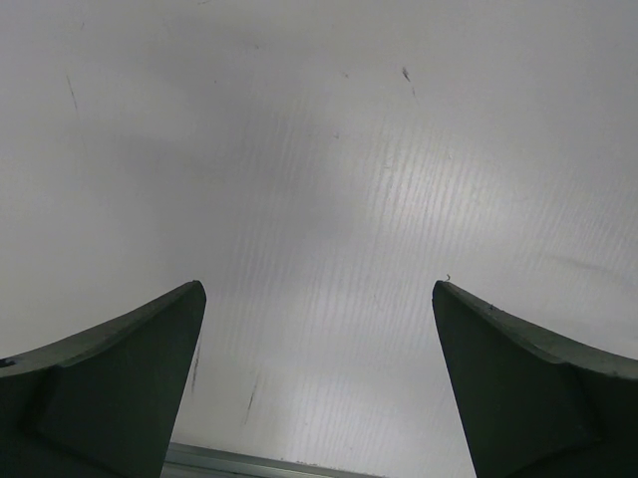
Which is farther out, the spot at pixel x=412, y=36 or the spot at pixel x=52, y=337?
The spot at pixel x=52, y=337
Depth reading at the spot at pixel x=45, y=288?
About 24.1 cm
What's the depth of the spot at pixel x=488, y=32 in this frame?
About 21.1 cm
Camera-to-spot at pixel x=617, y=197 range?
About 23.8 cm
